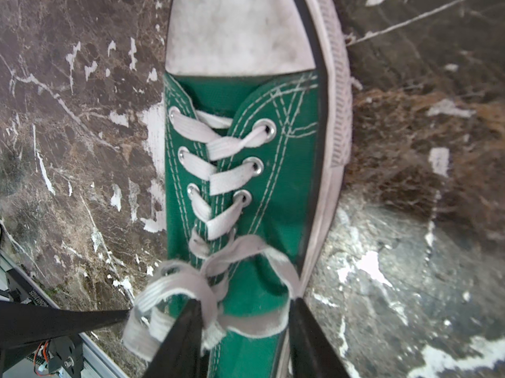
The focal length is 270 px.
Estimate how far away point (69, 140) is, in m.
0.261
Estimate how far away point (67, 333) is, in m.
0.140
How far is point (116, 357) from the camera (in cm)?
30.2
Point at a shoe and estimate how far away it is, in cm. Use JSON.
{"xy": [257, 84], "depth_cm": 10.4}
